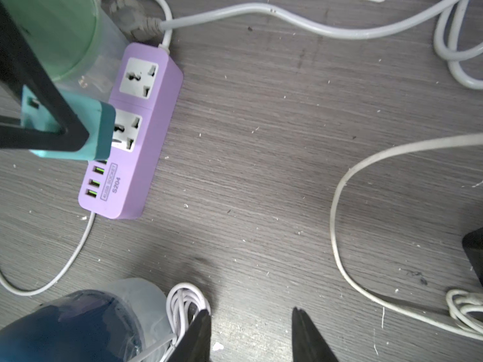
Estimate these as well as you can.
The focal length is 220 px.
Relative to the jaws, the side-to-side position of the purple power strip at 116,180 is 0.132 m left.
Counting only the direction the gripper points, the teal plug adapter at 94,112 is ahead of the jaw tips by 0.090 m.
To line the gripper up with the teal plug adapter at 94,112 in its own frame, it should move 0.109 m left and 0.070 m up.
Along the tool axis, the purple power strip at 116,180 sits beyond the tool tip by 0.125 m.
